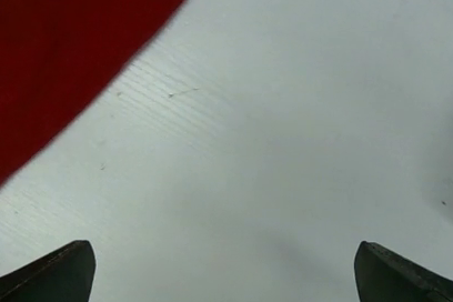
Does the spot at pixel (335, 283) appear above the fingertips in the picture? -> no
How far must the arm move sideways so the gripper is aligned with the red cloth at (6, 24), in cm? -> left: 14.1 centimetres
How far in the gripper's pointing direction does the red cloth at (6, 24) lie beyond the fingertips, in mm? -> roughly 180 millimetres
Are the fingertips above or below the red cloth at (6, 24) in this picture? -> below
